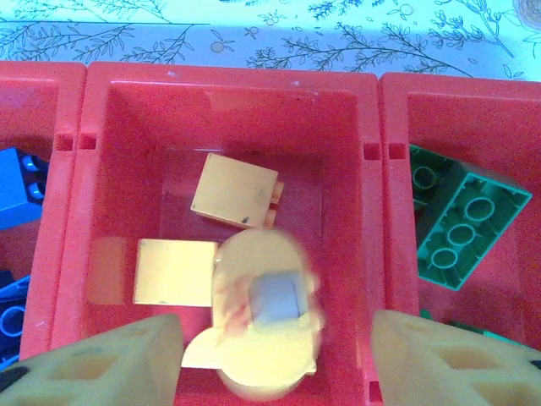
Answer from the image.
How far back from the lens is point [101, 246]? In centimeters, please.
approx. 13.0 cm
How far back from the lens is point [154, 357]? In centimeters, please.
approx. 7.4 cm
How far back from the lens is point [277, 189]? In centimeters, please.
approx. 17.9 cm
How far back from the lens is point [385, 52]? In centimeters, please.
approx. 22.5 cm
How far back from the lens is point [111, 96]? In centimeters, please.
approx. 13.3 cm
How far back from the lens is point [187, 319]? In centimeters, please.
approx. 18.9 cm
